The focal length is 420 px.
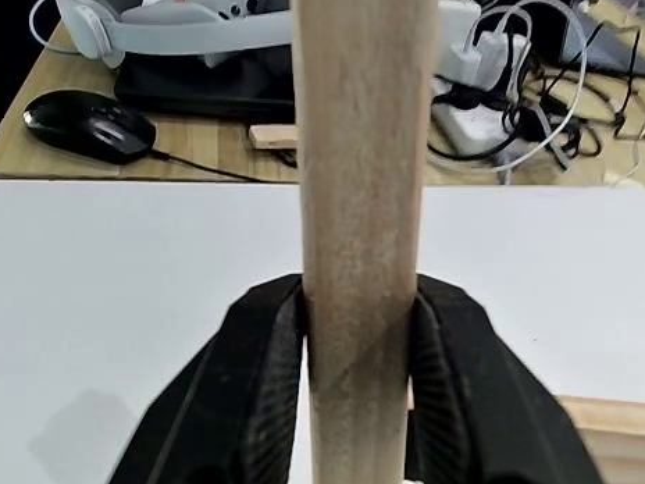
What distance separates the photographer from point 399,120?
0.242 ft

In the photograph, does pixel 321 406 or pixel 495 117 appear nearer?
pixel 321 406

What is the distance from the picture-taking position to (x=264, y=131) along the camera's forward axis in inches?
17.22

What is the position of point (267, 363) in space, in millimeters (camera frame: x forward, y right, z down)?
(66, -9, 19)

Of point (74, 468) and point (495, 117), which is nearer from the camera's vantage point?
point (74, 468)

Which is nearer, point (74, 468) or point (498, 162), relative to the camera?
point (74, 468)

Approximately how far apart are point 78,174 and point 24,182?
0.039m

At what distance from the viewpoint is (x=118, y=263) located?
318mm

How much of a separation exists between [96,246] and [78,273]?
0.026m

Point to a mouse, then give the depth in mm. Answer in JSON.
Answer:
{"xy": [89, 123], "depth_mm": 397}

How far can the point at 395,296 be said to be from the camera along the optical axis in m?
0.081

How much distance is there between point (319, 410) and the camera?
0.301ft

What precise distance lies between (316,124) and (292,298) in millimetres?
34

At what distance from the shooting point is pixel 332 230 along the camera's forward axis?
0.079 metres

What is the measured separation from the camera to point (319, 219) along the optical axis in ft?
0.260

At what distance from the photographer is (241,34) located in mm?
429

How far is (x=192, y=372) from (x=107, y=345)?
0.791 feet

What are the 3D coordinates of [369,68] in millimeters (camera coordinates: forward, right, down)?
(72, 8, -29)
